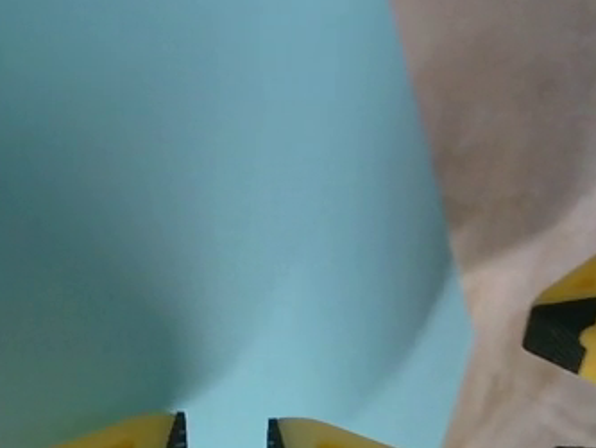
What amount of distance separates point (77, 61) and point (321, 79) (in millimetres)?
49

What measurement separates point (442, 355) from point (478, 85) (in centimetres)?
7.4

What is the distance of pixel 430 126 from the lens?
158 millimetres

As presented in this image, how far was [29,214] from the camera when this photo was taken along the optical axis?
0.296 feet

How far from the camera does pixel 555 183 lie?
21.8cm

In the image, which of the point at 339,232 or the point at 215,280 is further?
the point at 339,232

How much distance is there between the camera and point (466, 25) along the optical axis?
156mm

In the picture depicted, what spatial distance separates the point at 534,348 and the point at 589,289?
0.02m

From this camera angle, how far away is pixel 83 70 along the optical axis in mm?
90

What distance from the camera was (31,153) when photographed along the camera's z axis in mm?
88

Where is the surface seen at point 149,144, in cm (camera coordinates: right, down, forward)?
(-2.2, -1.2, 10.2)

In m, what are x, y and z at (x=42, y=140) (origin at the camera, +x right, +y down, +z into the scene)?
(-0.033, -0.011, 0.088)

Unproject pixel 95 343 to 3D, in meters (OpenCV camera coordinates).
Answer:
(-0.031, 0.018, 0.105)

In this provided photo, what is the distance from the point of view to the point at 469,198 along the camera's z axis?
7.16 inches

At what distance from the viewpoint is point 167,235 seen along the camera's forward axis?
109mm

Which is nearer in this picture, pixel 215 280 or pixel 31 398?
pixel 31 398

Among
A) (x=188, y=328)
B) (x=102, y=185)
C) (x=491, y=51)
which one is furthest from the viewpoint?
(x=491, y=51)

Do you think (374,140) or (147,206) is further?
(374,140)

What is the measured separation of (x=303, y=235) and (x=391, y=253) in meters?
0.03

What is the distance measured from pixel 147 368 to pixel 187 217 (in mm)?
26

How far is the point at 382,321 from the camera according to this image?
0.17m

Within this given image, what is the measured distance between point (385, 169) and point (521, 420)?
15.0cm

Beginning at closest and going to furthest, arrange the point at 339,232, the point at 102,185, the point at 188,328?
the point at 102,185 < the point at 188,328 < the point at 339,232
